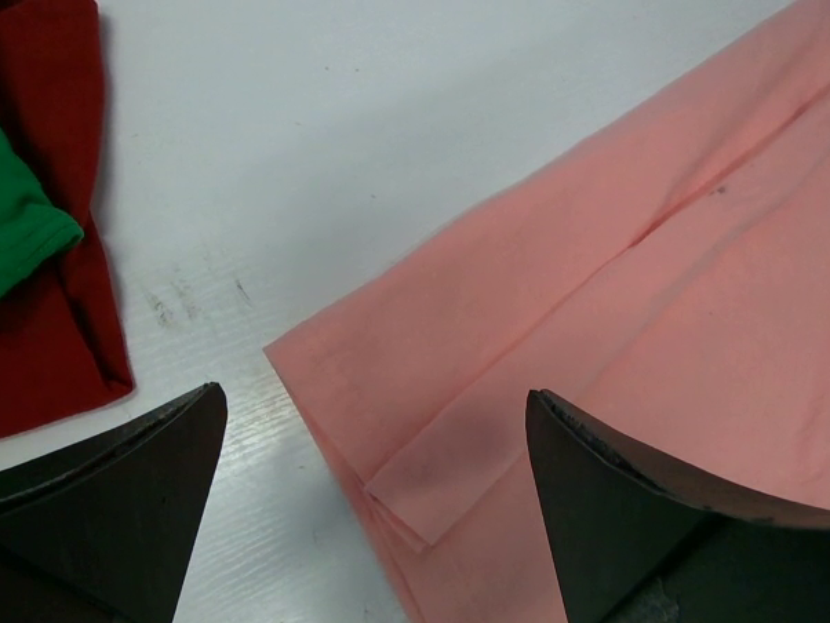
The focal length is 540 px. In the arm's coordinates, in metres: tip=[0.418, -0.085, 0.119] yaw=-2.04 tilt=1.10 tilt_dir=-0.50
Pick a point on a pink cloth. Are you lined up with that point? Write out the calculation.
Pink cloth: pixel (650, 281)
Going straight down, the gripper lands at: (368, 421)
Error right in the image ≈ 0.138 m
Error up in the image ≈ 0.070 m
Image right, in the arm's axes = (cos(yaw), sin(yaw)) = (cos(-2.04), sin(-2.04)) = (-0.452, -0.892)
Image up, in the arm's axes = (-sin(yaw), cos(yaw)) = (0.892, -0.452)
Move = error right × image right + error up × image up = 0.138 × (-0.452, -0.892) + 0.070 × (0.892, -0.452) = (0.000, -0.155) m
New position = tip + move = (0.418, -0.085) + (0.000, -0.155) = (0.418, -0.240) m
Length of the move = √(0.000² + (-0.155)²) = 0.155 m
Lined up (within 0.02 m)? 0.155 ≥ 0.02, so no
